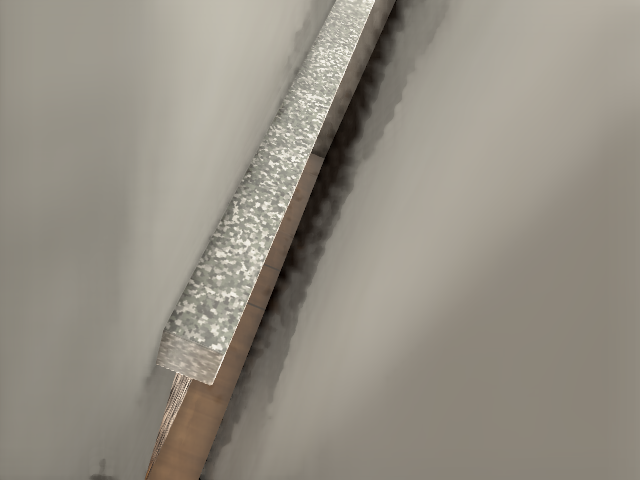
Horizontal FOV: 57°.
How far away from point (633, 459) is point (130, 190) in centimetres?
16.8

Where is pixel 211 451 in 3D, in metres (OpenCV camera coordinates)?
(-0.223, 0.434, 1.207)

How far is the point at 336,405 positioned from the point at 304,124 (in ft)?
1.467

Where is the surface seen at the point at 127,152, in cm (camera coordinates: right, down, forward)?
(-5.8, -2.6, 17.7)

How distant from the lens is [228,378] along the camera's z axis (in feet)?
4.674

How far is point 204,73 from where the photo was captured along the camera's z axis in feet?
0.762

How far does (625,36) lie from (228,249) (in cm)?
41.7

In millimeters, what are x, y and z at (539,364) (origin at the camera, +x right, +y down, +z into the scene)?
(37, 21, 99)

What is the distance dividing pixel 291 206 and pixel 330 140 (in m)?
0.284

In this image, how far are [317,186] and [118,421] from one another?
1175 millimetres

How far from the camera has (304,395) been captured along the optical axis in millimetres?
329

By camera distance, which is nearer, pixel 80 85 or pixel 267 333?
pixel 80 85

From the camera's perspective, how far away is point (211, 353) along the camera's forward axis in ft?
1.481

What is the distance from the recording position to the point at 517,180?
144 millimetres

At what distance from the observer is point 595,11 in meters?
0.140

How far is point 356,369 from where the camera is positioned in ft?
0.754

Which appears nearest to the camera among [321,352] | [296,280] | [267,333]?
[321,352]

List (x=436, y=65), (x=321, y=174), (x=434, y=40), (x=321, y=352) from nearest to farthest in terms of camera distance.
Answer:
(x=321, y=352) → (x=436, y=65) → (x=434, y=40) → (x=321, y=174)

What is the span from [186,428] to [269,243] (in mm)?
936

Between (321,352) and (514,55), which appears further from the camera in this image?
(321,352)

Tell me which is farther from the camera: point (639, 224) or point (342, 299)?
point (342, 299)

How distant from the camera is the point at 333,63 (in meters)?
0.729

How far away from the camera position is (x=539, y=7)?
18.8 cm
